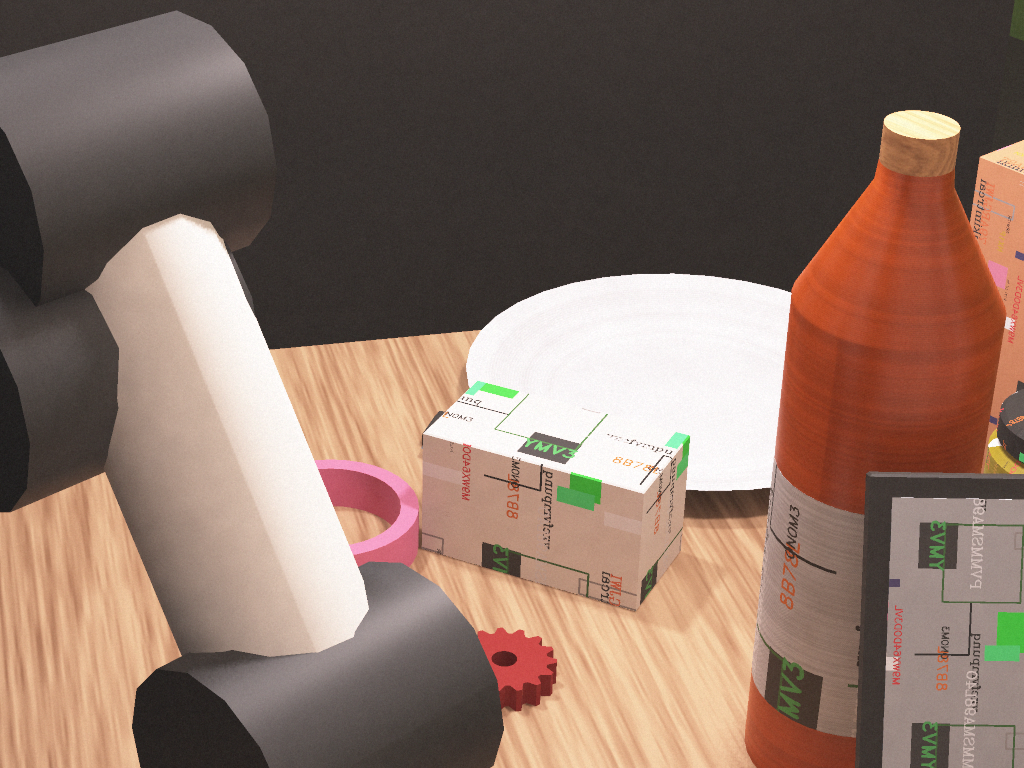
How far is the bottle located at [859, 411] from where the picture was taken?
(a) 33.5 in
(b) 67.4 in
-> a
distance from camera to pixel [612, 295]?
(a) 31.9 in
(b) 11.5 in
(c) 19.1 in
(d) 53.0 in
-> d
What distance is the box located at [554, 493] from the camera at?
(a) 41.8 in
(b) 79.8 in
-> a
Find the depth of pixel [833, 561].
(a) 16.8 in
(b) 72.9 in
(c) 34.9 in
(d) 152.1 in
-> c
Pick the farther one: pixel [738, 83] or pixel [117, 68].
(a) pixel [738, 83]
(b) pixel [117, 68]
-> a
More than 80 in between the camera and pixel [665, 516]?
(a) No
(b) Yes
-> a
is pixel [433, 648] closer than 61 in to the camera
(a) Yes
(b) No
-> a
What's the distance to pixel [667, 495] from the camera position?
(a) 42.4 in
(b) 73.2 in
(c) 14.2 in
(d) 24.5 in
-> a
